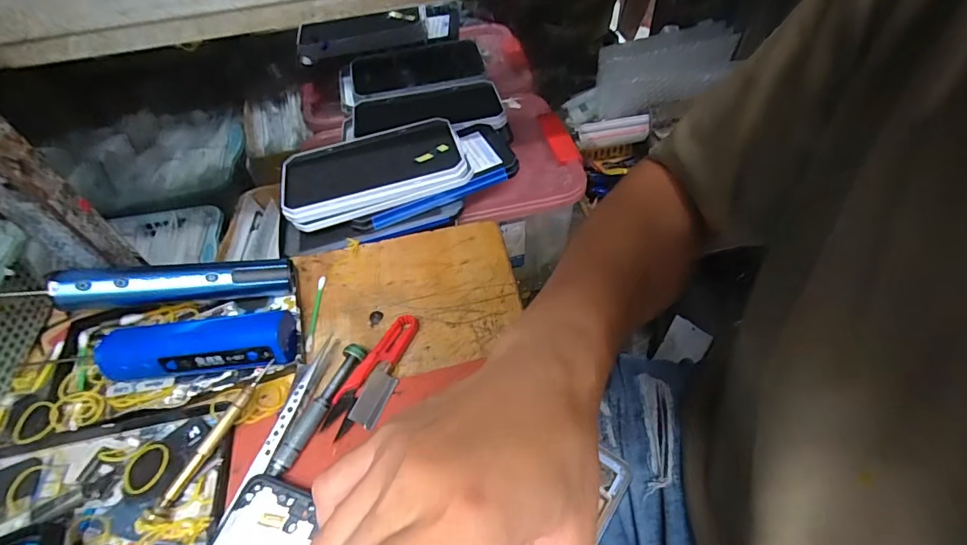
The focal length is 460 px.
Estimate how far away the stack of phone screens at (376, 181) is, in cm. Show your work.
Edges: (280, 200), (460, 145)
Physical size parallel to the image plane ≈ 18.8 cm
Size in pixels = √((460 − 280)² + (200 − 145)²) = 188 px
Depth = focal length × physical size ÷ size in pixels = 460 × 18.8 ÷ 188 = 46.0 cm
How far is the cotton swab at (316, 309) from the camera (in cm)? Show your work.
Edges: (323, 275), (306, 352)
Physical size parallel to the image plane ≈ 6.3 cm
Size in pixels = √((323 − 306)² + (352 − 275)²) = 79 px
Depth = focal length × physical size ÷ size in pixels = 460 × 6.3 ÷ 79 = 36.7 cm
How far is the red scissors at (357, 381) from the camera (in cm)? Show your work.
Edges: (411, 314), (323, 431)
Physical size parallel to the image plane ≈ 10.6 cm
Size in pixels = √((411 − 323)² + (431 − 314)²) = 146 px
Depth = focal length × physical size ÷ size in pixels = 460 × 10.6 ÷ 146 = 33.4 cm
